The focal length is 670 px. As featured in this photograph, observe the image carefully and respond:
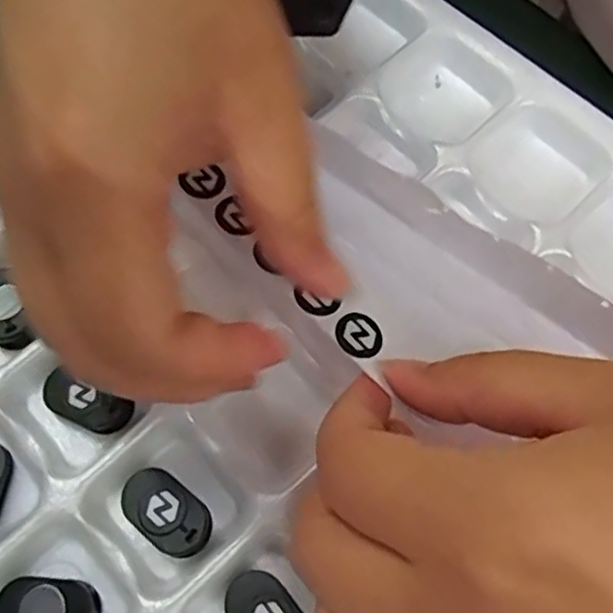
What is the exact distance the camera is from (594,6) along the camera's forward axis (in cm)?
25.0

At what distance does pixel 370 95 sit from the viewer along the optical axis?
246mm

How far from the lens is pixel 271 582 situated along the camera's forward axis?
0.638 ft

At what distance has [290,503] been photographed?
0.646 ft

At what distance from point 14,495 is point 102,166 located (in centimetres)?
12.8

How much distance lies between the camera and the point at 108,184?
12.6 cm

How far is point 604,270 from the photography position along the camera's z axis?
0.778 feet

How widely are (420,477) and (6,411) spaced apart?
0.140 metres

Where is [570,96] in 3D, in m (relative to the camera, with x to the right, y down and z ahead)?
(0.097, -0.078, 0.247)

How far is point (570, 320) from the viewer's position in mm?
193

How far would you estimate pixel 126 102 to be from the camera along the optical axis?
124 mm

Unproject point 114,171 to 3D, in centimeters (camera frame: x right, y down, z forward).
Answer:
(-3.7, -2.6, 12.6)

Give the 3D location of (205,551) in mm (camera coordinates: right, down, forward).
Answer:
(-31, 72, 200)

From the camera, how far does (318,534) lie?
159 millimetres
